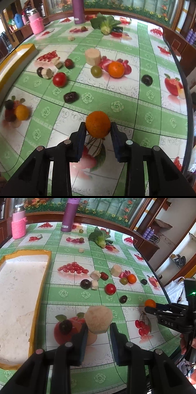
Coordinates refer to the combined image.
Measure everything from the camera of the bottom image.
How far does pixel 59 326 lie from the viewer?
0.185 m

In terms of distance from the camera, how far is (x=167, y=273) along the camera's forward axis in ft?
3.961

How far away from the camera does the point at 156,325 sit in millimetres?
279

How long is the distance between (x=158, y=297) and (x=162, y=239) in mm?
1580

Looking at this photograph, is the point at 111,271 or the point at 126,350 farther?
the point at 111,271

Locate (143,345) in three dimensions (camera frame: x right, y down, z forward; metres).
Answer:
(0.122, 0.131, 0.221)

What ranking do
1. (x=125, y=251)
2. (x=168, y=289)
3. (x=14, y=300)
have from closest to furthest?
(x=14, y=300) < (x=125, y=251) < (x=168, y=289)

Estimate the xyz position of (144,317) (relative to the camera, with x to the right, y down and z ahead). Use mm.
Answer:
(146, 65, 278)

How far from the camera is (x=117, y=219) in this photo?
1.062m

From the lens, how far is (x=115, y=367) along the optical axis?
0.168m

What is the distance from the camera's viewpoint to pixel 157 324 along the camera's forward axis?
0.933 feet

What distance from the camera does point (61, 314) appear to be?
20.2 cm

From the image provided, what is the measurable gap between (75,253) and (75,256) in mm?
21

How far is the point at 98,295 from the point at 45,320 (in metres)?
0.151

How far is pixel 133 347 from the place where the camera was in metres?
0.072

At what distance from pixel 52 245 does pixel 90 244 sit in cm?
17.7

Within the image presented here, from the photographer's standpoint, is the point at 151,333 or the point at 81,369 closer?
the point at 81,369
